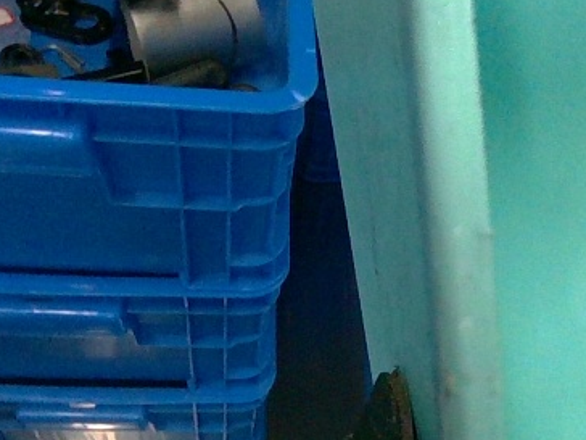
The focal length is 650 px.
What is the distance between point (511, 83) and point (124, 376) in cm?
44.8

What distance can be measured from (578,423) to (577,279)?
3.4cm

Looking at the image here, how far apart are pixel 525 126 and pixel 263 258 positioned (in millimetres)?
270

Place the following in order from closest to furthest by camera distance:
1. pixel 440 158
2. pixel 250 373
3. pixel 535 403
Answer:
pixel 440 158 < pixel 535 403 < pixel 250 373

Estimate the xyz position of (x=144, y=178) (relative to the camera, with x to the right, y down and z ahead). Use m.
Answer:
(-0.077, -0.021, 0.354)

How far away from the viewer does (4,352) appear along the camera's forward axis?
503 mm

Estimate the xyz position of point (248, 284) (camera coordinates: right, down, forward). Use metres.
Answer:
(-0.027, 0.042, 0.419)

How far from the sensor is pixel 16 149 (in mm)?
323

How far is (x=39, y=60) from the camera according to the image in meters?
0.564

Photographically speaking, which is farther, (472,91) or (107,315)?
(107,315)

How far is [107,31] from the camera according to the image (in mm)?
593

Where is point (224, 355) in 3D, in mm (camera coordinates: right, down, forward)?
(-51, 102, 495)

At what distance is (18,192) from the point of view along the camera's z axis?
0.362 m

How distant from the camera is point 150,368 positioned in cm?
52.0

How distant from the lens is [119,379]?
1.772 ft

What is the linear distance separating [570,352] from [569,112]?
5.9 centimetres

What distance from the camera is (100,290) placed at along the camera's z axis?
0.413 metres

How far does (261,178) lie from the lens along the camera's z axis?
361 mm

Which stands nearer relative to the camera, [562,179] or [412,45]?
[412,45]

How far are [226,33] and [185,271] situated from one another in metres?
0.231

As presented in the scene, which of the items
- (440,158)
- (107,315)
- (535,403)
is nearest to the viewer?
(440,158)

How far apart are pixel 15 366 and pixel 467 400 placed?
1.720 ft

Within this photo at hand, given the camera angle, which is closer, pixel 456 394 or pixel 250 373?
pixel 456 394
